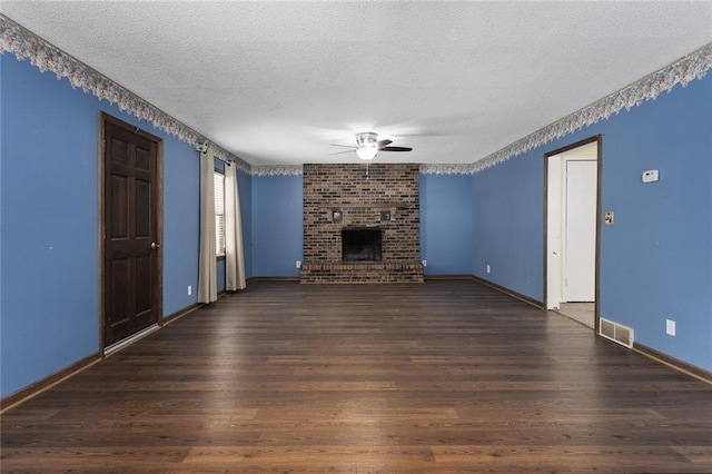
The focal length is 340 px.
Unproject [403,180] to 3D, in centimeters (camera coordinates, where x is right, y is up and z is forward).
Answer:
(99, 117, 703)

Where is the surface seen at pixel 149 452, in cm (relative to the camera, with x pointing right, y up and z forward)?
(-101, -105, 164)

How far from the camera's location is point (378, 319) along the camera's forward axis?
13.2ft

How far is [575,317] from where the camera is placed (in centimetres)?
413

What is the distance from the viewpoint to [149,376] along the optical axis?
2488mm

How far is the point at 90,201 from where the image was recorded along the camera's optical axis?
2754mm

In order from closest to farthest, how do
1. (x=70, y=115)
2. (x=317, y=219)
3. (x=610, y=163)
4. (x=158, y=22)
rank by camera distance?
(x=158, y=22), (x=70, y=115), (x=610, y=163), (x=317, y=219)

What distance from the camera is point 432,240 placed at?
723 centimetres

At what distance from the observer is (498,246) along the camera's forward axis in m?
5.95

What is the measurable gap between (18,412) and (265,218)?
17.5 ft

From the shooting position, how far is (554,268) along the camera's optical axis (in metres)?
4.50

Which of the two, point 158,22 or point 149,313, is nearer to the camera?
point 158,22

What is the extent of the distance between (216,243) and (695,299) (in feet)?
18.0

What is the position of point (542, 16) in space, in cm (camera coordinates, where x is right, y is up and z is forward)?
(114, 135, 205)

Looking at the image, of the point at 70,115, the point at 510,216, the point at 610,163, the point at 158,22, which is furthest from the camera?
the point at 510,216

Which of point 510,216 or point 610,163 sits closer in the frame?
point 610,163

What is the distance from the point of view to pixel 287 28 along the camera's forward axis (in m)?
2.16

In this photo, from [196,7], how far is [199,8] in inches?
0.7

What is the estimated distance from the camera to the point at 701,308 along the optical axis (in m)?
2.46

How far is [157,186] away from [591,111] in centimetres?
480

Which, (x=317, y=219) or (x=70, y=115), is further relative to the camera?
(x=317, y=219)

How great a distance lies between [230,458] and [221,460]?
0.04 m

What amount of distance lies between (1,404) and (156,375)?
0.80 m
